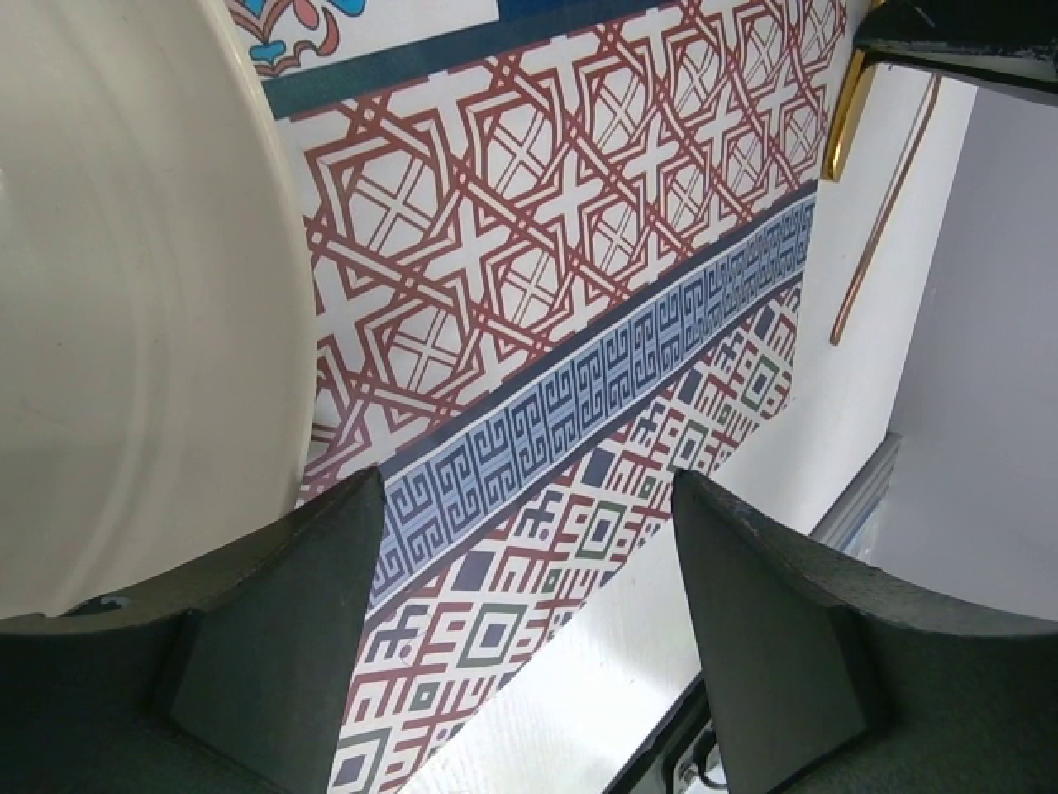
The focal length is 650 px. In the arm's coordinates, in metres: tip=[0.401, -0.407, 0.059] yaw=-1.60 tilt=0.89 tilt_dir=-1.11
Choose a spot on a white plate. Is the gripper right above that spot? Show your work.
White plate: pixel (159, 339)
Going straight down, the gripper lands at: (424, 426)
Gap right in the image ≈ -0.056 m
Gap up in the image ≈ 0.043 m
Image right, in the arm's axes = (cos(yaw), sin(yaw)) = (cos(-1.60), sin(-1.60)) = (-0.029, -1.000)
Image up, in the arm's axes = (-sin(yaw), cos(yaw)) = (1.000, -0.029)
Move = gap right × image right + gap up × image up = -0.056 × (-0.029, -1.000) + 0.043 × (1.000, -0.029) = (0.045, 0.055) m
Target = tip + move = (0.401, -0.407) + (0.045, 0.055) = (0.446, -0.352) m
Length of the move = √(0.045² + 0.055²) = 0.071 m
Lined up (within 0.02 m)? 0.071 ≥ 0.02, so no
